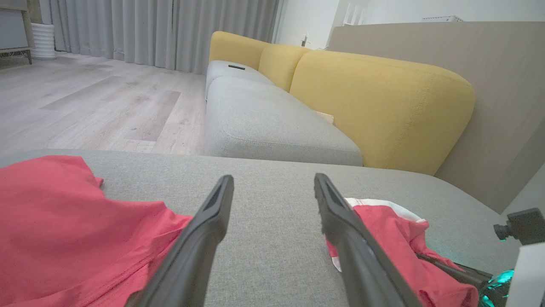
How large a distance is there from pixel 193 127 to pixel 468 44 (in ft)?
4.93

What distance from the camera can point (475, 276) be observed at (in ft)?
0.68

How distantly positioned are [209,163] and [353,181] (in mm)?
298

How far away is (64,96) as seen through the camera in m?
1.42

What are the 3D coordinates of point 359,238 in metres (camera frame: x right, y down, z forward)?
(0.029, 0.025, 0.068)

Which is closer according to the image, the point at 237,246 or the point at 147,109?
the point at 237,246

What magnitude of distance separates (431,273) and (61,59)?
371.6cm

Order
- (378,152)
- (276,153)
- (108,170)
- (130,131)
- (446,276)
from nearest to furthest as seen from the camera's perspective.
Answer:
(446,276) < (108,170) < (276,153) < (378,152) < (130,131)

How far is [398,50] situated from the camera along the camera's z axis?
3.604 ft

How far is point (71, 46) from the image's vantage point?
9.057 feet

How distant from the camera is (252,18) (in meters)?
3.23

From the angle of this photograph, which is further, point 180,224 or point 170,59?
point 170,59

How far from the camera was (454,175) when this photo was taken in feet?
2.64

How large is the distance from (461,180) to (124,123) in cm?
175.8

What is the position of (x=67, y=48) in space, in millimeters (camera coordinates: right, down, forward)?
(-2908, -1612, 2761)

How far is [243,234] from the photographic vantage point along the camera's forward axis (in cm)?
24.8

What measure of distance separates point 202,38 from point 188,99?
70.88 inches

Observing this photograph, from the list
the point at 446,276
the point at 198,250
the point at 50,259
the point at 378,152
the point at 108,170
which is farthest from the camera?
the point at 378,152

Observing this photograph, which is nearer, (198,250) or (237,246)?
(198,250)

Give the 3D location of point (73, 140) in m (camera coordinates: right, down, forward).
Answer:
(-0.995, -0.112, 0.993)

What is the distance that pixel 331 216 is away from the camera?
0.259 feet

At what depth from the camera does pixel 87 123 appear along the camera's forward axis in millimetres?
1172

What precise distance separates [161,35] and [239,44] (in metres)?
1.40
